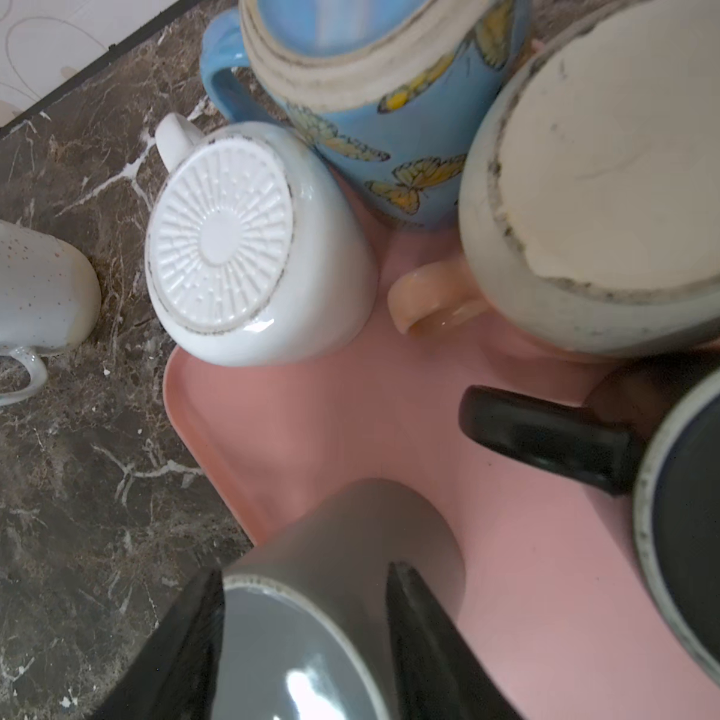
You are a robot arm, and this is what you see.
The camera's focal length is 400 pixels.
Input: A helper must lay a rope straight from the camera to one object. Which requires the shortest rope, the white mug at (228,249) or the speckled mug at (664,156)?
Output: the speckled mug
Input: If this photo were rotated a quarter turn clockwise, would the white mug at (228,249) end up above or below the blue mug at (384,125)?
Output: above
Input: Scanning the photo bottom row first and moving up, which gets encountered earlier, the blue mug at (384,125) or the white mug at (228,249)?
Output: the white mug
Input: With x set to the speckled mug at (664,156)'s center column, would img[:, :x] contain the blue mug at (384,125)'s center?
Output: yes
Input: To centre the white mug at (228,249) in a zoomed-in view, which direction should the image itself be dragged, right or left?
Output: right
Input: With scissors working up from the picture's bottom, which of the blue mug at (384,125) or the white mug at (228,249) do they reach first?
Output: the white mug
